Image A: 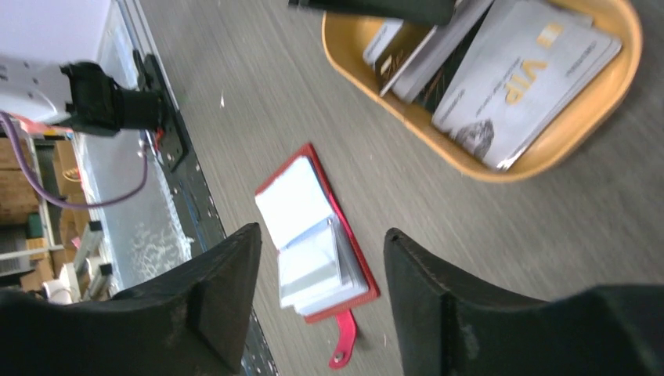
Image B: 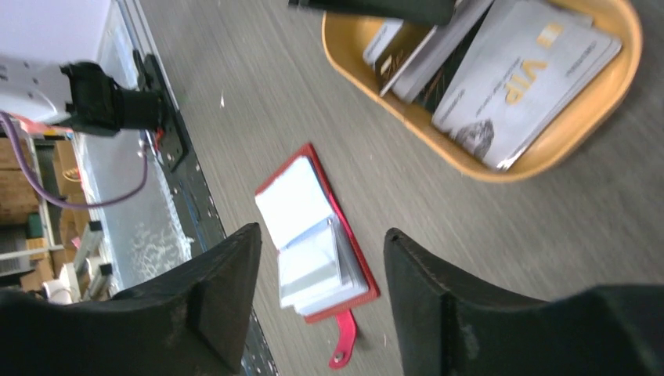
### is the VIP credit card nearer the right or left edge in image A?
right

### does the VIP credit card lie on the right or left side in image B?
right

